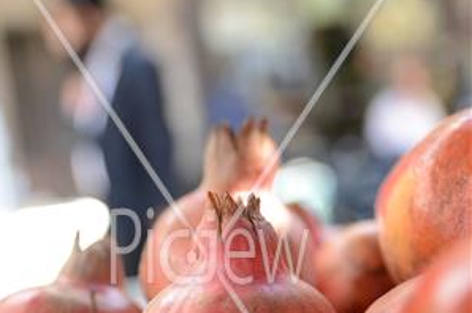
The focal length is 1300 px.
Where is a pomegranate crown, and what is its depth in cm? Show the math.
Pixel: (236, 209)
Edge pixels: (209, 203), (266, 222)
Size in pixels = √((266 − 209)² + (222 − 203)²) = 60 px
True size ≈ 2.5 cm
Depth = focal length × true size / size in pixels = 1300 × 2.5 / 60 = 54.2 cm
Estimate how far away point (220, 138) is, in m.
0.671
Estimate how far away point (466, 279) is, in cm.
37.3
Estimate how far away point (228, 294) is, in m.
0.530
